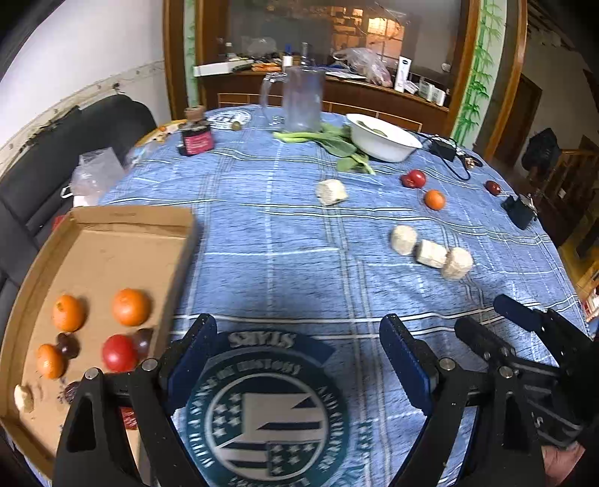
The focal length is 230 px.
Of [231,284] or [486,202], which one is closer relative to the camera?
[231,284]

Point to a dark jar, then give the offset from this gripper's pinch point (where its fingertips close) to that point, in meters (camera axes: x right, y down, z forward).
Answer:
(195, 136), offset (-0.177, -0.233, 0.199)

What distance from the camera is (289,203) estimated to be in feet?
0.92

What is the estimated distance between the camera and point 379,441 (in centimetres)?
11.7

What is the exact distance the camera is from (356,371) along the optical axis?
0.513 feet

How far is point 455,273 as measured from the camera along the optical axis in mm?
207

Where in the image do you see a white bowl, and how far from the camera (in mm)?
(382, 138), 327 mm

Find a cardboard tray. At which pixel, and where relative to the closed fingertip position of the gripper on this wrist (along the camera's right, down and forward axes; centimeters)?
[112, 225], offset (-22.9, -6.8, 8.2)

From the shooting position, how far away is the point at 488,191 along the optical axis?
1.265 feet

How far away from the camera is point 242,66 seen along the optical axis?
0.78m

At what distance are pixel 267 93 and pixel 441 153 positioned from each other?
428mm

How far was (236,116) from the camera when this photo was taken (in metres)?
0.48

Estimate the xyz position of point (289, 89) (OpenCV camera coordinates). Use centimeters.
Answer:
(-1.6, -30.0, 34.7)

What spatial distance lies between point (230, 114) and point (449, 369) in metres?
0.62

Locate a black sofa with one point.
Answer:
(45, 164)

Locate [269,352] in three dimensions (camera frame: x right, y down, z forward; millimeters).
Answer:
(-23, 76, 163)

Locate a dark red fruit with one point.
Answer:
(492,187)

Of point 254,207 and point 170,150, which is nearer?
point 254,207

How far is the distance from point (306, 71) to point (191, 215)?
1.065 ft

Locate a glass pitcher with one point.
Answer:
(299, 97)

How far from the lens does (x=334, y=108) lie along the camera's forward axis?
81.9cm

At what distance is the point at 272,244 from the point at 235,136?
309 mm

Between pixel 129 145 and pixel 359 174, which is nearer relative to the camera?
pixel 359 174
